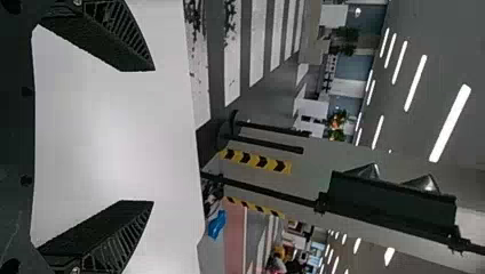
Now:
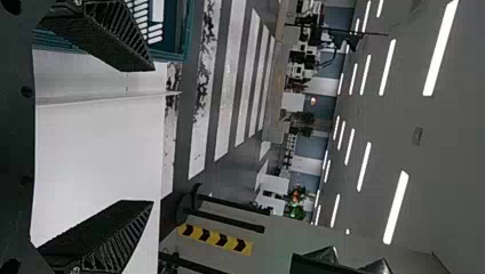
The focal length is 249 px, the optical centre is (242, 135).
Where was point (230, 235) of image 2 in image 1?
[270, 157]
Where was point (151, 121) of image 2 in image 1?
[171, 29]
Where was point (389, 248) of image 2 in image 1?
[435, 165]
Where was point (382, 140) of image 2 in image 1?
[441, 51]
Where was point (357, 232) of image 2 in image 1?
[400, 151]
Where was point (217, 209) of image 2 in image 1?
[256, 134]
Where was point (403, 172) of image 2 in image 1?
[464, 86]
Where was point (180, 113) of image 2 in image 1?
[209, 37]
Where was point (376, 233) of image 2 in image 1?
[423, 152]
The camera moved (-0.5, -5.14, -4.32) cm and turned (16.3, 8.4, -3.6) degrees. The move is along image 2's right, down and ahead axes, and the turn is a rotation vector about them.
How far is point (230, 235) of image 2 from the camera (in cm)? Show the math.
In image 1: (270, 157)
Lens distortion: small
With the camera's turn undone = (270, 157) rotated by (-16.3, -8.4, 3.6) degrees = (230, 233)
Parallax in y = 233 − 235 = -2 px, too small to triangulate
Depth by eye ≈ 256.6 cm
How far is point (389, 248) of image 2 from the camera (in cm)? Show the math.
In image 1: (435, 165)
Lens distortion: small
With the camera's turn undone = (435, 165) rotated by (-16.3, -8.4, 3.6) degrees = (390, 246)
Parallax in y = 246 − 248 = -2 px, too small to triangulate
Depth by eye ≈ 269.6 cm
